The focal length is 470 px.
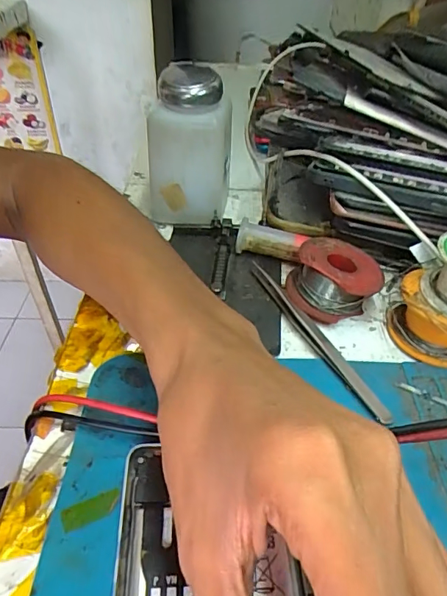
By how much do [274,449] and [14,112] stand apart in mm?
1563

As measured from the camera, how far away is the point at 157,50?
1769mm

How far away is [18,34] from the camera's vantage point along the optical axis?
1252mm

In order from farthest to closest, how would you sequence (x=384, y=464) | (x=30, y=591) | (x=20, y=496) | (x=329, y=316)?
1. (x=329, y=316)
2. (x=20, y=496)
3. (x=30, y=591)
4. (x=384, y=464)

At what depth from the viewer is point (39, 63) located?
136.0 cm

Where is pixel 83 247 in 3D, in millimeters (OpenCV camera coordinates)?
(-77, -28, 255)

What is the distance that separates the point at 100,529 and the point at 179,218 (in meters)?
0.215

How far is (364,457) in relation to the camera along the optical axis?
0.119 meters

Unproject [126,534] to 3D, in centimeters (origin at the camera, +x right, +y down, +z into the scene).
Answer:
(-3.7, 9.0, 17.7)

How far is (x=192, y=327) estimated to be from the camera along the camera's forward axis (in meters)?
0.183

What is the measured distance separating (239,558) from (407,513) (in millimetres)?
47

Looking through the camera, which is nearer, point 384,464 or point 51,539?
point 384,464

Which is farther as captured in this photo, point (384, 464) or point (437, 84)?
point (437, 84)

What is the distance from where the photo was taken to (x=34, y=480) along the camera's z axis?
0.198 m

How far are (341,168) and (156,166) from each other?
13.5 cm

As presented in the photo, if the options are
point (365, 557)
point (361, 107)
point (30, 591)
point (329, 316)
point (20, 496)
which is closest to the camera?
point (365, 557)

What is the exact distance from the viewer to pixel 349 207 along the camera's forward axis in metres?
0.309

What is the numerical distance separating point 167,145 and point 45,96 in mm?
1277

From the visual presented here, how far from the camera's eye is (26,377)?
154.1 centimetres

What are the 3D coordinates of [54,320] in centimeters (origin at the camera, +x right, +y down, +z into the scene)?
(-50.6, 6.7, 139.7)

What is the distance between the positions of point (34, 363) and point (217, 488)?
1.550m

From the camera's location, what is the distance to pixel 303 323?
0.910 ft

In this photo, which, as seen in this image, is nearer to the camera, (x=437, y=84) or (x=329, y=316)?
(x=329, y=316)
